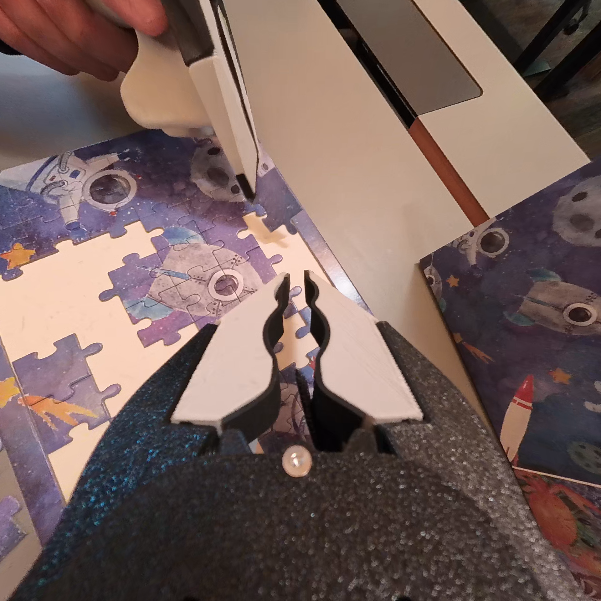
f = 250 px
I need to know: is the desk near <341, 162> over 100 mm from the camera?
Yes

The desk near <341, 162> from the box lid near <536, 309>, distance? A rough figure will do. Tell me briefly.
About 169 mm.

What's the range from the camera to point <425, 331>? A rough figure will do. Tell me briefly.
Somewhere near 183 mm.

Judging from the image, how far is point <425, 331> from the puzzle near <195, 276>? A rough figure will do. Tell me briefly.
Estimated: 166 mm.

